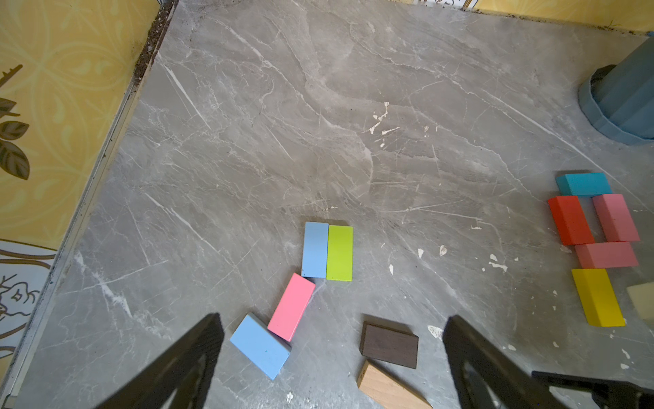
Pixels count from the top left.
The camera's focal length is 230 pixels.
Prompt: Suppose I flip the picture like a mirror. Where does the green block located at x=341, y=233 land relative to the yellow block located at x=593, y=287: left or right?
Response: right

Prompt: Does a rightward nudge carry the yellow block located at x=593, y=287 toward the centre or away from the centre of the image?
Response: away from the centre

